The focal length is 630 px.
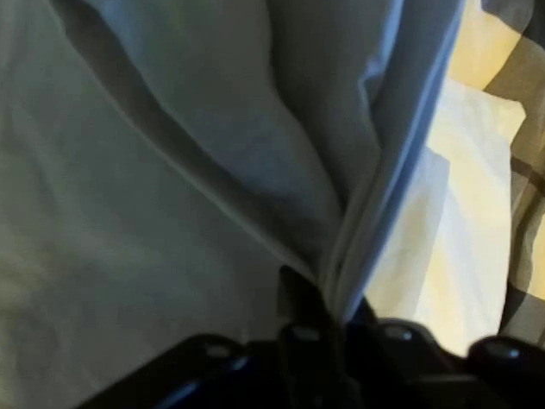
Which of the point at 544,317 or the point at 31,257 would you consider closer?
the point at 31,257

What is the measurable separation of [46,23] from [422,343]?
16.0 centimetres

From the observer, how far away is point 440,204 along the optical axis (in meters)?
0.325

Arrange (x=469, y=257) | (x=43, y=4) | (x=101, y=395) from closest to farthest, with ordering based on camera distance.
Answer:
(x=101, y=395) < (x=43, y=4) < (x=469, y=257)

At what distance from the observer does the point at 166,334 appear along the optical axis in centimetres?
21.7

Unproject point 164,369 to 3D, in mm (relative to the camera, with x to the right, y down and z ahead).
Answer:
(-19, 30, 111)

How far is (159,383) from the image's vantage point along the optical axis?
10.7 centimetres

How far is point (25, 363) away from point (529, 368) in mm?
168

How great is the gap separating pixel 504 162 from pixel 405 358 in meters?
0.365

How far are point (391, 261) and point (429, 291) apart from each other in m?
0.058

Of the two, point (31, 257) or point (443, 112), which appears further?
point (443, 112)

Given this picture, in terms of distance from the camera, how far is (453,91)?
44.9 cm

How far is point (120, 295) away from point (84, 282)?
0.014m

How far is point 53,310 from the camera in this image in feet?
0.713

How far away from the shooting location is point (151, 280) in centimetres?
21.8

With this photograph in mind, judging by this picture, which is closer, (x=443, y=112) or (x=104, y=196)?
(x=104, y=196)

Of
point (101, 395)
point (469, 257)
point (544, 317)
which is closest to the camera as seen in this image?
point (101, 395)

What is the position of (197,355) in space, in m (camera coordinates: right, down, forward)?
(-0.014, 0.028, 0.115)

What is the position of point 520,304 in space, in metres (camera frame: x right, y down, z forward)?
(0.214, 0.088, 0.579)

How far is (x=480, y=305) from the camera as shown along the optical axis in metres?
0.404

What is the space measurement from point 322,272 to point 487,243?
0.298m

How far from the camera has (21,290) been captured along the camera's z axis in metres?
0.216

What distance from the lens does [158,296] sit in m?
0.218
